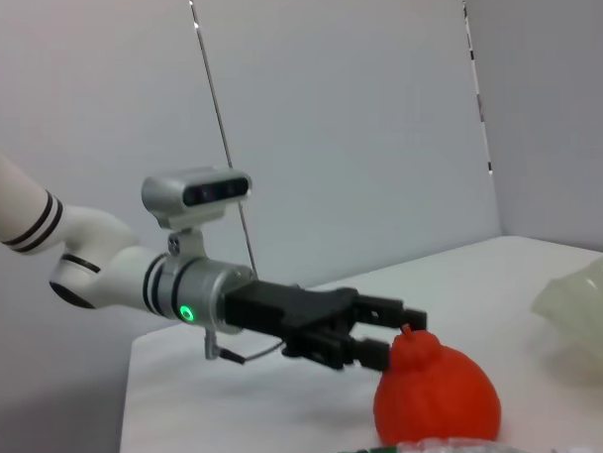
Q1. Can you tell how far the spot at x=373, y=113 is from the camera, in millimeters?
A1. 898 millimeters.

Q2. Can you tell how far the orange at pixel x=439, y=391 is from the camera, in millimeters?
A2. 391 millimeters.

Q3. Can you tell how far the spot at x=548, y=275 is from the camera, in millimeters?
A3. 726 millimeters.

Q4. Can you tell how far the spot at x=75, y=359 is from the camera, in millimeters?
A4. 816 millimeters.

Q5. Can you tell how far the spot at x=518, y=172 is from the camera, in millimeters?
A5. 908 millimeters.

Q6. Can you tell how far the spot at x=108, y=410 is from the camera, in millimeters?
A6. 835 millimeters.

